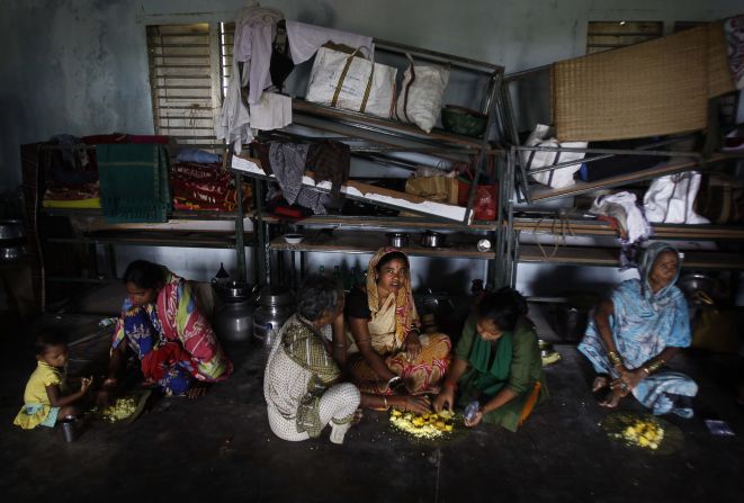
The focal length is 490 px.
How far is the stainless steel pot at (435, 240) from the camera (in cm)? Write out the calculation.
Edge pixels: (421, 238), (445, 238)
Real span ≈ 23.4 cm
Span in pixels = 445 − 421 = 24 px
Depth = focal length × real span / span in pixels = 490 × 23.4 / 24 = 477.8 cm
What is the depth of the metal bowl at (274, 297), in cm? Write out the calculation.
Edge pixels: (258, 296), (293, 296)
Real span ≈ 30.4 cm
Span in pixels = 293 − 258 = 35 px
Depth = focal length × real span / span in pixels = 490 × 30.4 / 35 = 425.6 cm
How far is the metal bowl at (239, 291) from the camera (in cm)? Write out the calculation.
Edge pixels: (219, 290), (256, 292)
Real span ≈ 32.1 cm
Span in pixels = √((256 − 219)² + (292 − 290)²) = 37 px
Depth = focal length × real span / span in pixels = 490 × 32.1 / 37 = 425.1 cm
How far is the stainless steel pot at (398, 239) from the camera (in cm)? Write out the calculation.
Edge pixels: (386, 240), (408, 240)
Real span ≈ 20.6 cm
Span in pixels = 408 − 386 = 22 px
Depth = focal length × real span / span in pixels = 490 × 20.6 / 22 = 458.8 cm
